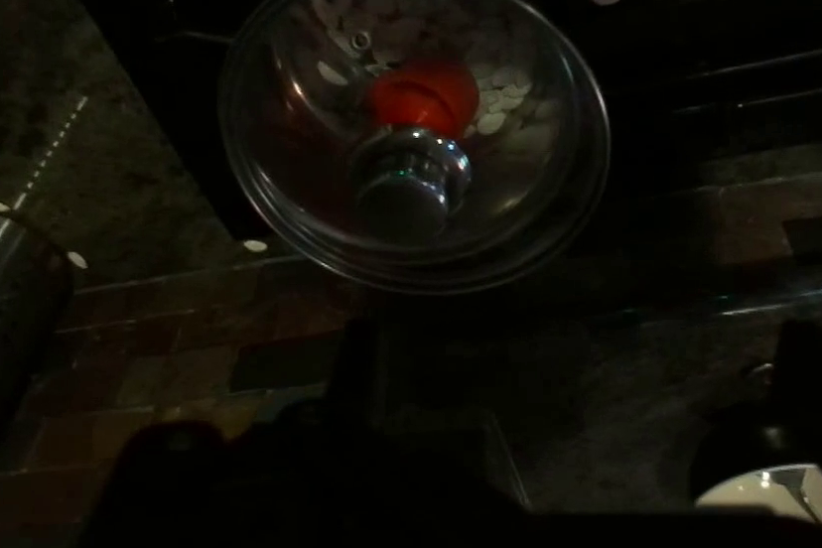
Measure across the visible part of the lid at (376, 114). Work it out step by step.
Real span ~ 19.1 cm
Opposite edges: (225, 64), (599, 189)
Span in pixels = sqrt((599 - 225)**2 + (189 - 64)**2) = 394 px
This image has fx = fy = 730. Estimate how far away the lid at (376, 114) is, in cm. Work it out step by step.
Distance from the camera = focal length * real span / span in pixels = 730 * 19.1 / 394 = 35.4 cm
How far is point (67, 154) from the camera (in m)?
0.586
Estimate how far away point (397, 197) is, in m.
0.328
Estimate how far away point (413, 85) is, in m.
0.400
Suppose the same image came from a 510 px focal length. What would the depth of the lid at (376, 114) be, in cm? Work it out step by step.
Distance from the camera = focal length * real span / span in pixels = 510 * 19.1 / 394 = 24.7 cm
